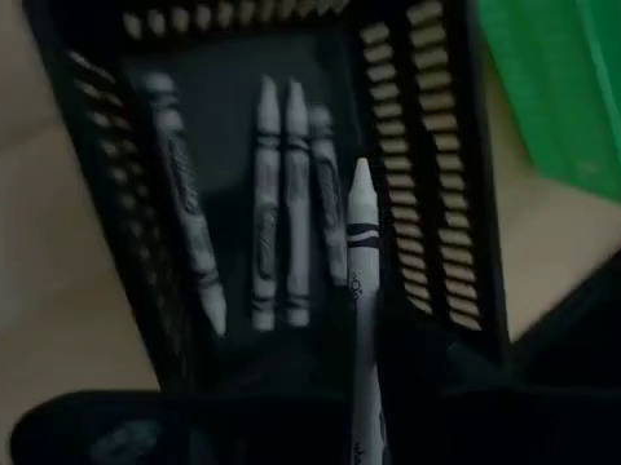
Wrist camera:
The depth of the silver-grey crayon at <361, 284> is 10.5 cm.
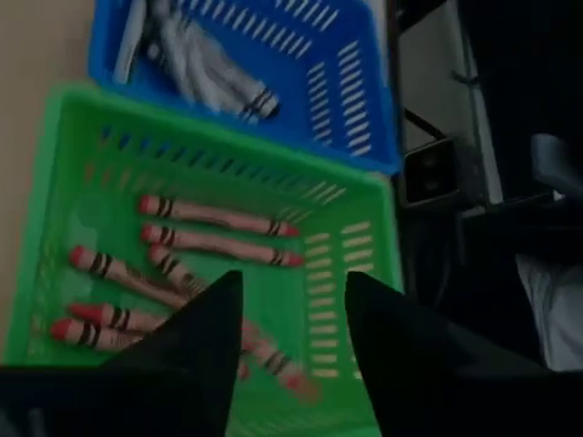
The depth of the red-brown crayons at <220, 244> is 18.6 cm.
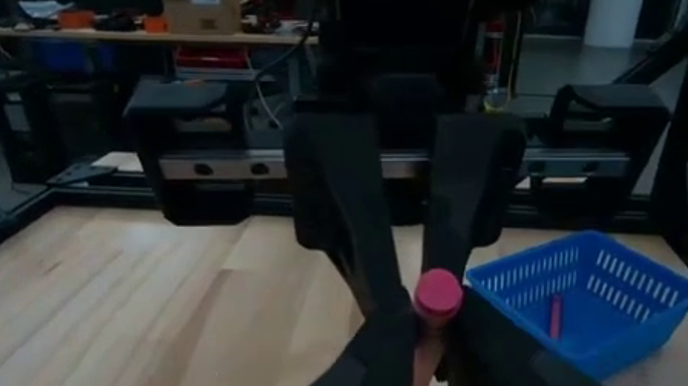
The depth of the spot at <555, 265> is 42.3 cm.
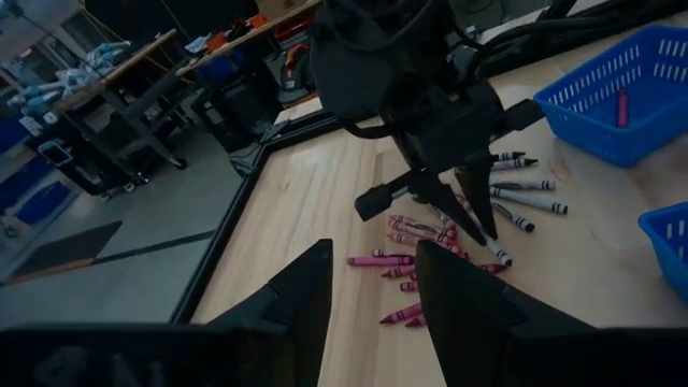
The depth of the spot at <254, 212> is 58.9 cm.
